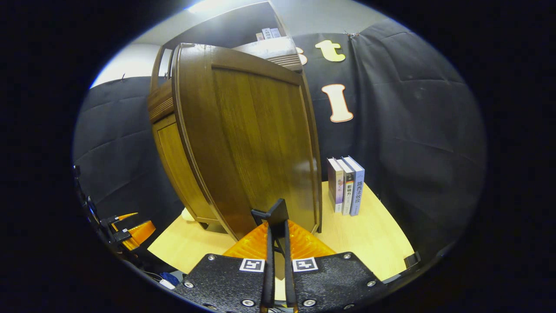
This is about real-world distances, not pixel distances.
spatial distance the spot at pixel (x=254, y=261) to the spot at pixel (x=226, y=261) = 16 millimeters
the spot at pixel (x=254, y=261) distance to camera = 57 millimeters
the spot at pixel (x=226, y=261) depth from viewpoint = 53 millimeters
